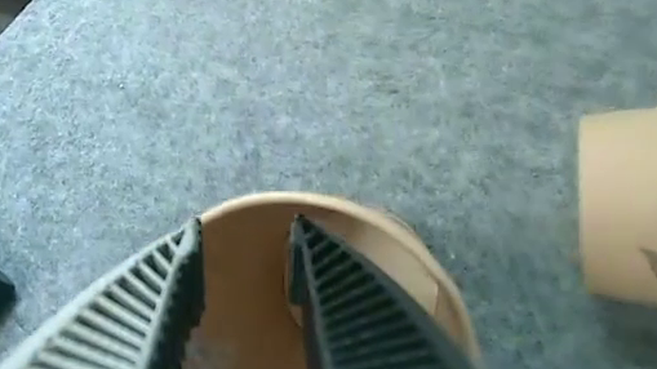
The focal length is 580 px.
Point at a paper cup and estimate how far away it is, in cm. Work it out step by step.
Location: (626, 147)
Endpoints: (627, 111), (627, 299)
Span in the image = 299 - 111 = 188 px
Actual span ≈ 4.8 cm
Distance = focal length · actual span / span in the image = 580 · 4.8 / 188 = 14.8 cm
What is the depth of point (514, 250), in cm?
19.3
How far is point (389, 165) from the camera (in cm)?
22.2
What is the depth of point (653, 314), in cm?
17.1
